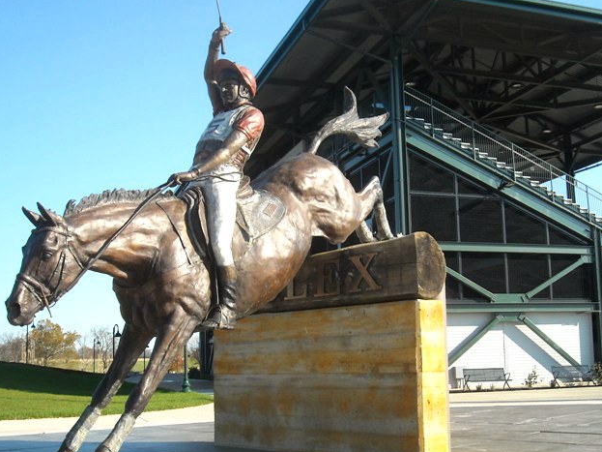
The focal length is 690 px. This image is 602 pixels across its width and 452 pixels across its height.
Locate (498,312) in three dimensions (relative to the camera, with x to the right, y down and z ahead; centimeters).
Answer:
(754, 329, 2637)

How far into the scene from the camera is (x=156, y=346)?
615cm

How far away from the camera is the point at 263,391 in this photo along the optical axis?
8732 mm

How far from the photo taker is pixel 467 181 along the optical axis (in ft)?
87.7

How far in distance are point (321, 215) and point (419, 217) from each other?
18442 millimetres

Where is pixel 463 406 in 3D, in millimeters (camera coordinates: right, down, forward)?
(3842, 4279, 16269)

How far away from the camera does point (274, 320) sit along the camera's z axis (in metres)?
8.79

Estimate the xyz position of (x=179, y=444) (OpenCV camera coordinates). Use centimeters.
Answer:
(-168, 301, 941)

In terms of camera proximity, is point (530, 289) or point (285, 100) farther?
point (285, 100)

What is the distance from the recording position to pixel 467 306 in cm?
2589

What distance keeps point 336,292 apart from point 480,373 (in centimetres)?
1962

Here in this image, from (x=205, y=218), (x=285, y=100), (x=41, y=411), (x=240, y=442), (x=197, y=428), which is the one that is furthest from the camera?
(x=285, y=100)

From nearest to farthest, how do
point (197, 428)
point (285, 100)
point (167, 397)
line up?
point (197, 428) < point (167, 397) < point (285, 100)

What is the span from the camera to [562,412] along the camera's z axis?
40.8 feet

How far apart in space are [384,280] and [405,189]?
18.0 m

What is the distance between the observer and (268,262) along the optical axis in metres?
6.96

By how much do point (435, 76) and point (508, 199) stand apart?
6001 millimetres

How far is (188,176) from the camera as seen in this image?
6.27m

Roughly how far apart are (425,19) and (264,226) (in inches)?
791

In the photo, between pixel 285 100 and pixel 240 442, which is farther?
pixel 285 100

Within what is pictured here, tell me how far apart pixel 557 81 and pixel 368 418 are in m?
25.9

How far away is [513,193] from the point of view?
27053mm

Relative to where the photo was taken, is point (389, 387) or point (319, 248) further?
point (319, 248)
